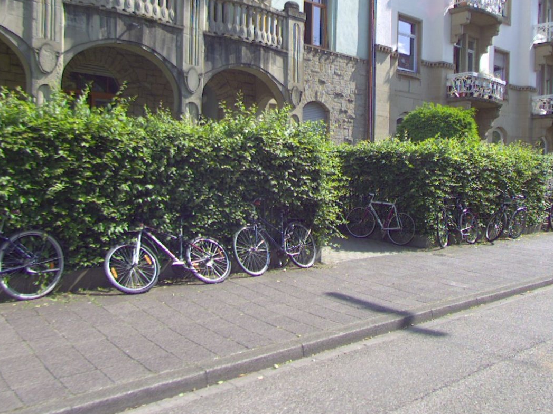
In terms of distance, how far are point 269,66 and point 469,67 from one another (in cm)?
1270

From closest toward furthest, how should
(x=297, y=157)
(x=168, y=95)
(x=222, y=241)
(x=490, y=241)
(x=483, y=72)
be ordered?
(x=222, y=241) < (x=297, y=157) < (x=490, y=241) < (x=168, y=95) < (x=483, y=72)

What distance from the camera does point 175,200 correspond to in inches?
268

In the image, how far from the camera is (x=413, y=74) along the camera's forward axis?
20025 millimetres

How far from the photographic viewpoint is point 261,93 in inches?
558

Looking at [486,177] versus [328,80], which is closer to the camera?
[486,177]

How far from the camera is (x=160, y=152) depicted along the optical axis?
650 cm

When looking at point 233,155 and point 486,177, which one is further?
point 486,177

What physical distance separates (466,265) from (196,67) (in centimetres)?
672

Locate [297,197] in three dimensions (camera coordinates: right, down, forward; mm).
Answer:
(321, -144, 7991)

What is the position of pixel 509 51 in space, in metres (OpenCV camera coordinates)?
(11.26, -7.21, 25.16)

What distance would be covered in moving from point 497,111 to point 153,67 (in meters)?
16.9

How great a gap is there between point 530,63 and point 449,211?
18.8 m

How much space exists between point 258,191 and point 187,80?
15.1 feet

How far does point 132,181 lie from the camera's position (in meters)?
6.35

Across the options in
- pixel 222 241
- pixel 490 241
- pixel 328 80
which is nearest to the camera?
pixel 222 241

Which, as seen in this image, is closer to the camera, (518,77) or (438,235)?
(438,235)

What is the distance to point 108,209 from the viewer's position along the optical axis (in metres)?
6.12

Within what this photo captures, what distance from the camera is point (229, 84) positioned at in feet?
45.2

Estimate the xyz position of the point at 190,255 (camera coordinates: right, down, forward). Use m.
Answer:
(-1.12, 0.61, 6.86)

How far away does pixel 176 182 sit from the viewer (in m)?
6.77

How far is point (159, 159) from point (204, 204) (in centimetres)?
89

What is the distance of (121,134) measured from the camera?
618cm
